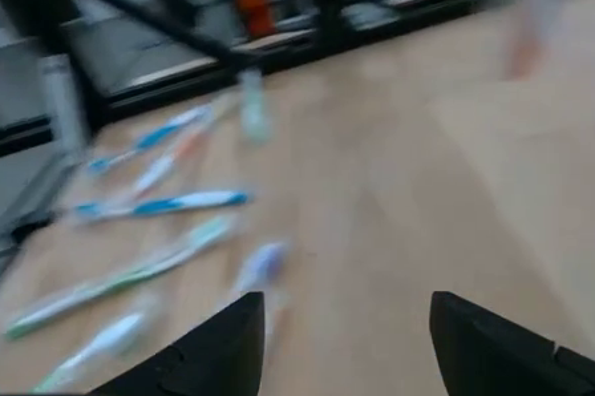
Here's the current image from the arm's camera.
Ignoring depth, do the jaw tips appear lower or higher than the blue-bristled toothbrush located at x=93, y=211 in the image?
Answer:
lower
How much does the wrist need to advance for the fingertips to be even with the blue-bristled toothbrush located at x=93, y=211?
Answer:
about 0.312 meters
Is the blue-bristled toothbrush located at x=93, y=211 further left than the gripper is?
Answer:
yes
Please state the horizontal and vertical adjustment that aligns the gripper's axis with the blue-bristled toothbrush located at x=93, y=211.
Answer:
left 0.224 meters / down 0.073 meters
